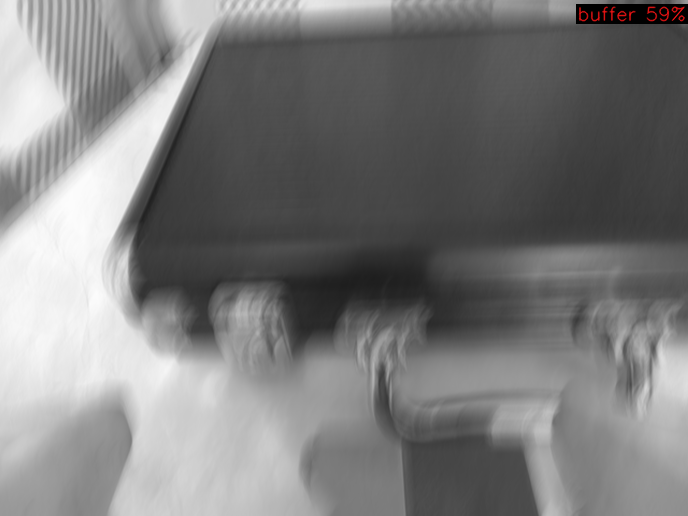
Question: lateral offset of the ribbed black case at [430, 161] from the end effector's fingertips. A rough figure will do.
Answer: 37 mm right.

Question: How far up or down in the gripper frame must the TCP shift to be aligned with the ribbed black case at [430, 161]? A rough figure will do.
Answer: 33 mm up.

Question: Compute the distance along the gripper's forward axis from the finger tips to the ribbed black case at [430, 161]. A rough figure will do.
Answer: 104 mm.

